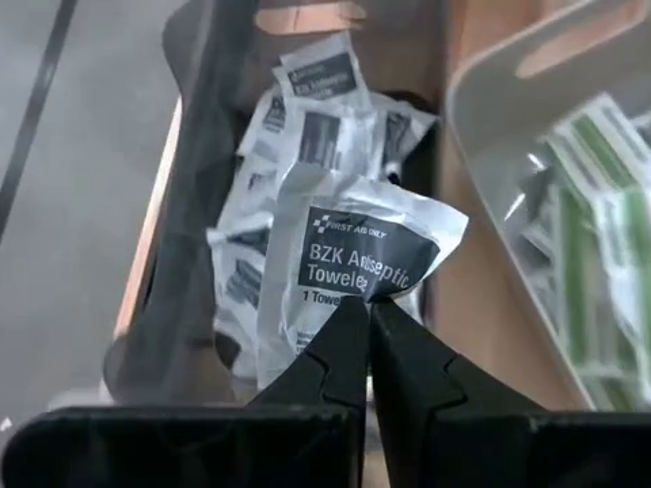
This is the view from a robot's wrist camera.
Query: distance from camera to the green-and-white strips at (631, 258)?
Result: 17.0 cm.
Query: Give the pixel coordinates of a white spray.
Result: No white spray visible.
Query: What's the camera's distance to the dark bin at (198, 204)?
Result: 25.2 cm.
